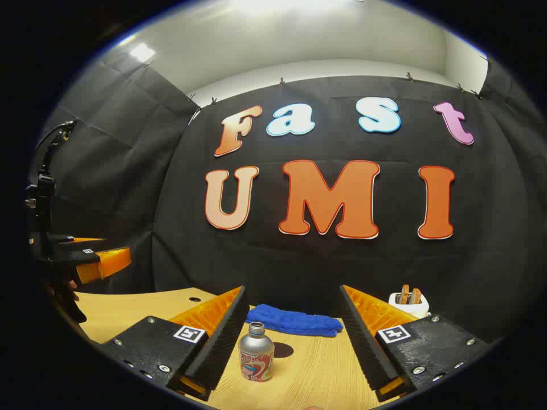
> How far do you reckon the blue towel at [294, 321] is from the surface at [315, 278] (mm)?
Just about 195 millimetres.
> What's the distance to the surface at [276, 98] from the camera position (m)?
Approximately 0.955 metres.
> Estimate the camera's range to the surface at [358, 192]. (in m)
0.570 metres or so.
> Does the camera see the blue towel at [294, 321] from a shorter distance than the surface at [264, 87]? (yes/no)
yes
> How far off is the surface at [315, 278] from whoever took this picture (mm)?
585 millimetres.
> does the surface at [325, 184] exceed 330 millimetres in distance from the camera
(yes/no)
yes
